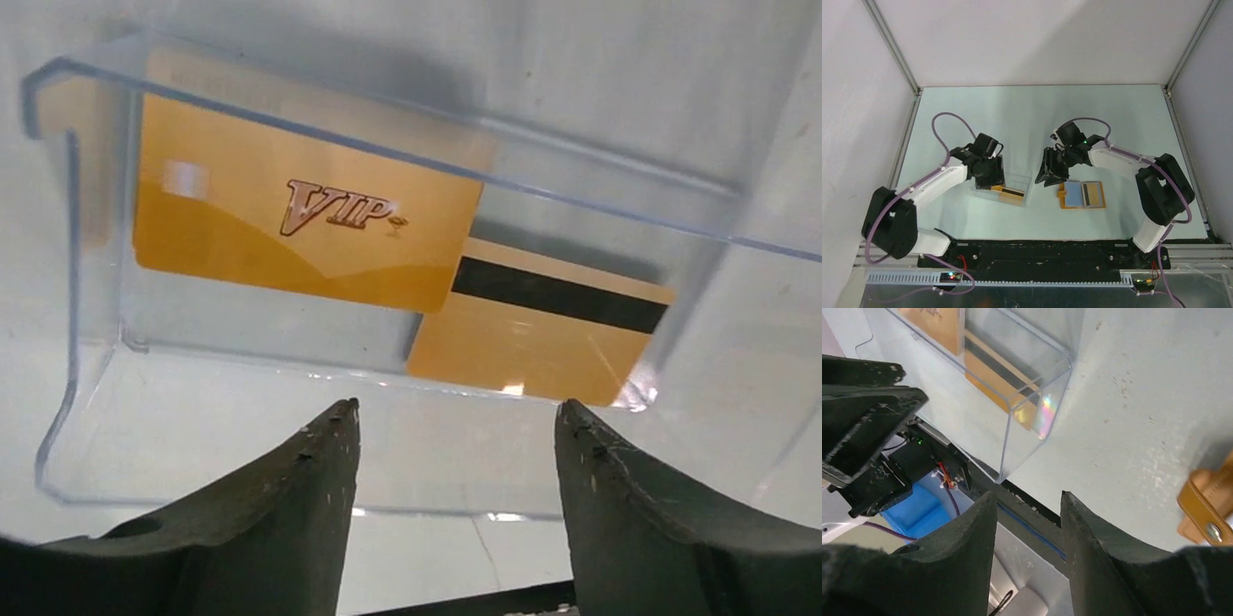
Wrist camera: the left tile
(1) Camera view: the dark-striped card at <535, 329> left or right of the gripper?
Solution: right
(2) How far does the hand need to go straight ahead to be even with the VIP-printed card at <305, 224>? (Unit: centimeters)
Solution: 4.7 cm
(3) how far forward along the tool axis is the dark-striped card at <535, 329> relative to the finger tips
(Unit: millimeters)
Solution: 57 mm
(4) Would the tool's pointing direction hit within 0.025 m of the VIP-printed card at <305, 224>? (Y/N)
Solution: N
